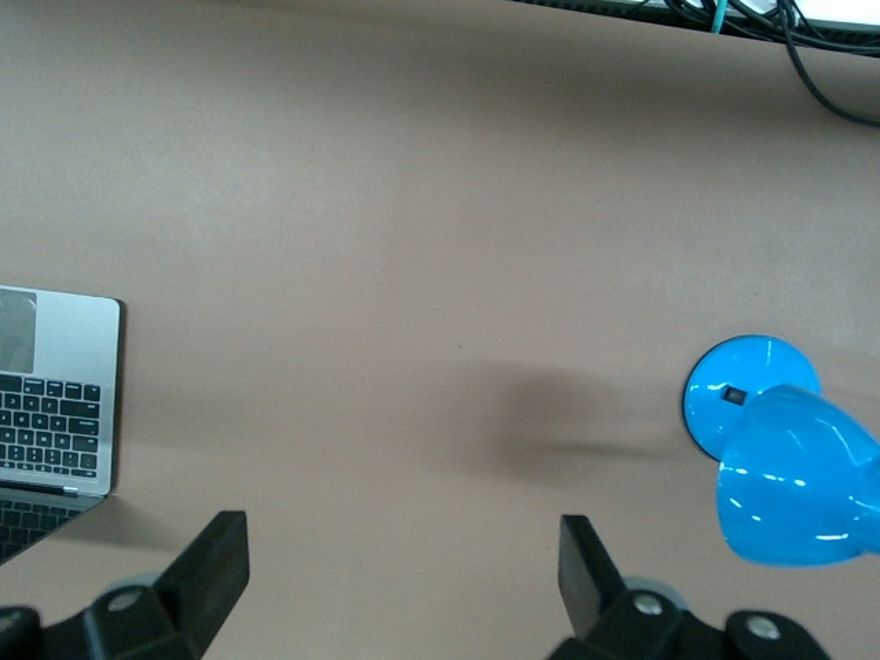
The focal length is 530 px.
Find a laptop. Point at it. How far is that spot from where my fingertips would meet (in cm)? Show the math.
Where the fingertips would meet: at (408, 525), depth ≈ 16.4 cm
Laptop: at (59, 337), depth ≈ 54.3 cm
Forward = object depth − fingertip depth = 54.3 − 16.4 = 37.9 cm
Right of the fingertips ≈ -38.4 cm
Down from the fingertips ≈ -5.4 cm
Distance = √(forward² + right² + down²) = √(37.9² + (-38.4)² + (-5.4)²) = 54.2 cm
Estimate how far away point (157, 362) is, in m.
0.55
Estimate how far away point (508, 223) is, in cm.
54.1
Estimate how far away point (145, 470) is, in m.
0.57
